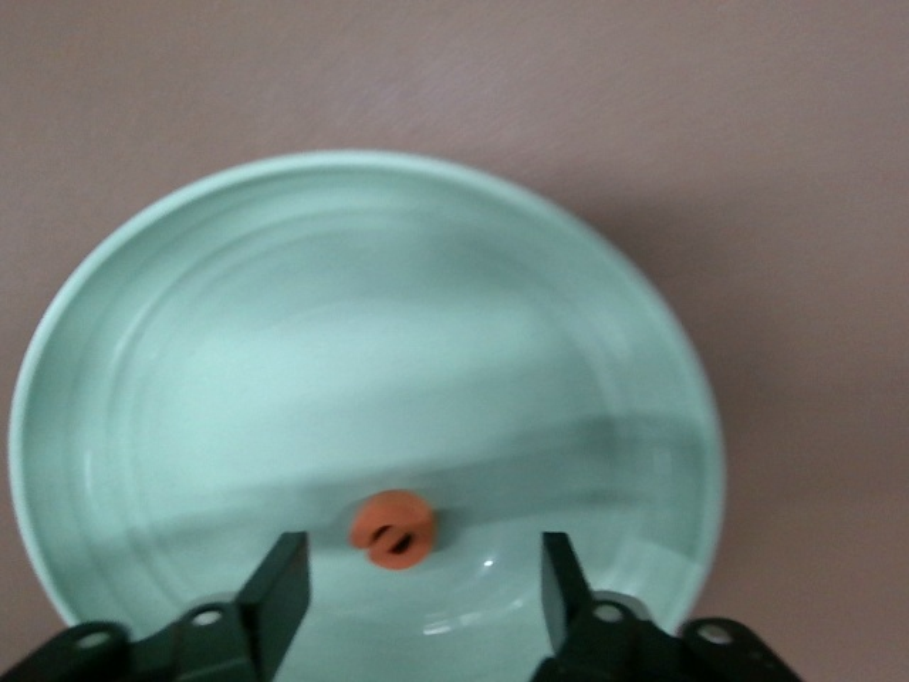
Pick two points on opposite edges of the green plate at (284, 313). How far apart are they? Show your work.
True size ≈ 18.5 cm
Opposite edges: (10, 417), (716, 417)
Apparent size = 716 - 10 = 706 px
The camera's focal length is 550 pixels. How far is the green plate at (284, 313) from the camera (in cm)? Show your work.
Distance = focal length · true size / apparent size = 550 · 18.5 / 706 = 14.4 cm
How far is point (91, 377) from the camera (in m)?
0.150
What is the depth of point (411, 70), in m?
0.146
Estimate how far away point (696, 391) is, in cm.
14.4
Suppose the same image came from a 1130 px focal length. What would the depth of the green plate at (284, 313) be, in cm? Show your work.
Distance = focal length · true size / apparent size = 1130 · 18.5 / 706 = 29.6 cm
